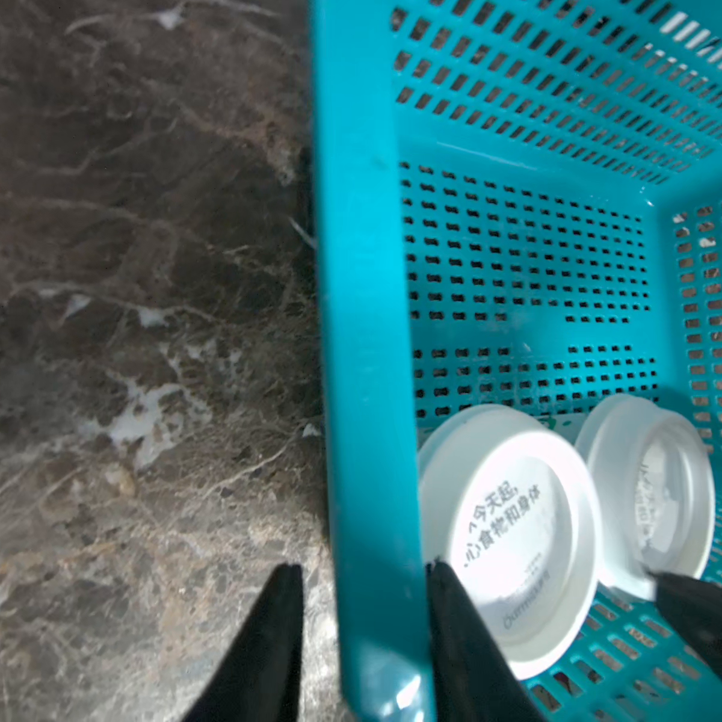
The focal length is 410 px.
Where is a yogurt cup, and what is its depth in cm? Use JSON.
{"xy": [508, 502], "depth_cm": 12.5}
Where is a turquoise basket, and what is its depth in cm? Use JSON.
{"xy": [600, 209], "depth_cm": 28.5}
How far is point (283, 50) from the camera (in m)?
0.182
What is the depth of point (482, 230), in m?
0.227
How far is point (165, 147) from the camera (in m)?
0.155
